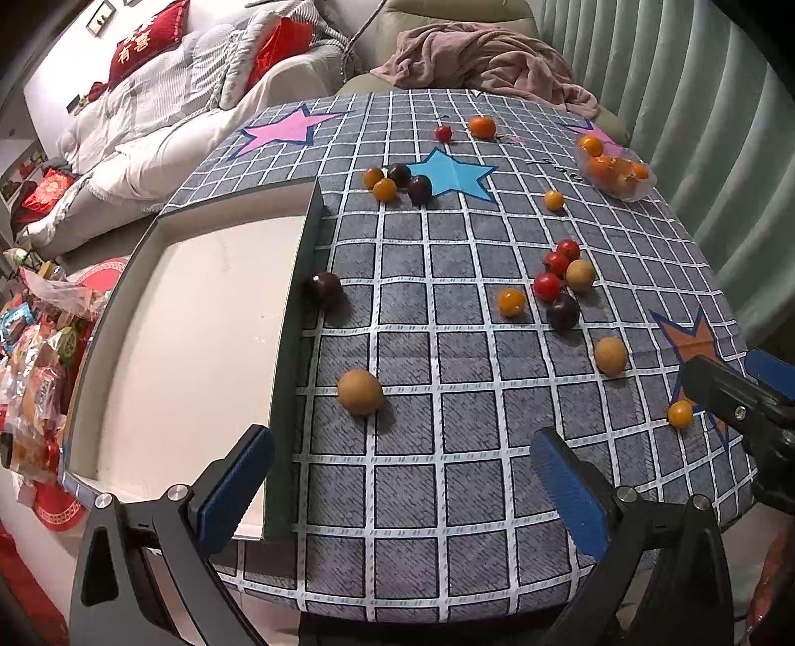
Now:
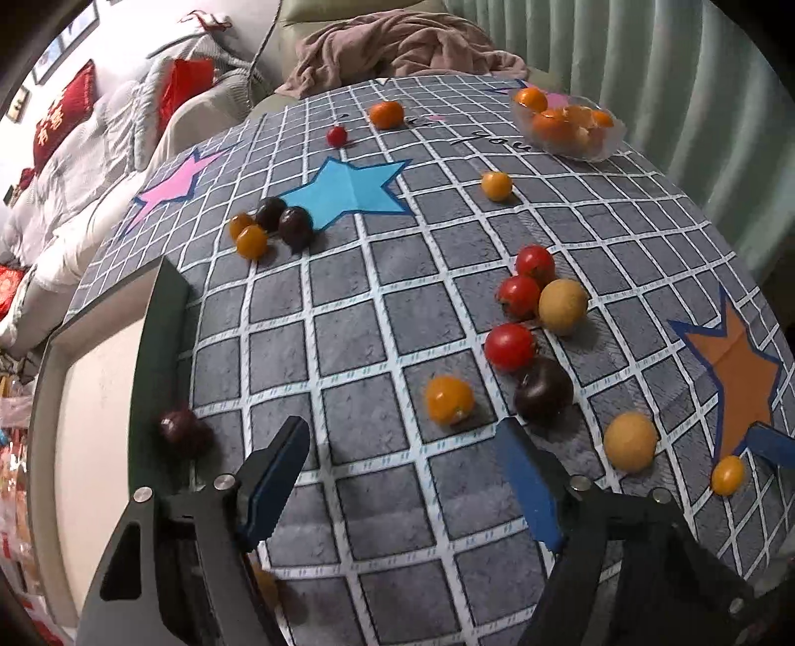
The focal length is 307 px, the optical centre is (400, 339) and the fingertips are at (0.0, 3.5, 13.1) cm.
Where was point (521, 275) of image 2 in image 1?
[559, 252]
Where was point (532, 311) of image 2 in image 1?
[562, 275]
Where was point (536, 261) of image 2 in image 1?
[569, 248]
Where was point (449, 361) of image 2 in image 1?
[511, 287]
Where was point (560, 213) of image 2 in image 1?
[592, 228]
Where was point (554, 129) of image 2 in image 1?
[601, 171]
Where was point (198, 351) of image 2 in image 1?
[336, 246]
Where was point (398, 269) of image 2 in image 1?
[485, 232]
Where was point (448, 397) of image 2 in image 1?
[513, 297]
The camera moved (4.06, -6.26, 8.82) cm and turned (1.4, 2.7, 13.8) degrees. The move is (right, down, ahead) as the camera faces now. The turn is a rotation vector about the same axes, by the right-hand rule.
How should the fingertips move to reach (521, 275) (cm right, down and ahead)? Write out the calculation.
Match in image 1: (559, 252)
Lens distortion: too large to triangulate
Depth by eye: about 14.1 cm
Right of the camera: about 6.0 cm
Down from the camera: about -3.2 cm
Offset = (right, down, depth) - fingertips = (6.0, -3.2, 14.1) - (0.0, 3.5, 13.1) = (6.0, -6.7, 1.0) cm
Is that point where the fingertips would close? no
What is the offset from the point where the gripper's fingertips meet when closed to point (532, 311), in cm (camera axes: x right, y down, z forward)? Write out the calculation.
Match in image 1: (562, 275)
Lens distortion: too large to triangulate
Depth by eye: about 13.7 cm
Right of the camera: about 6.3 cm
Down from the camera: about -1.4 cm
Offset = (right, down, depth) - fingertips = (6.3, -1.4, 13.7) - (0.0, 3.5, 13.1) = (6.3, -4.9, 0.6) cm
Is that point where the fingertips would close? no
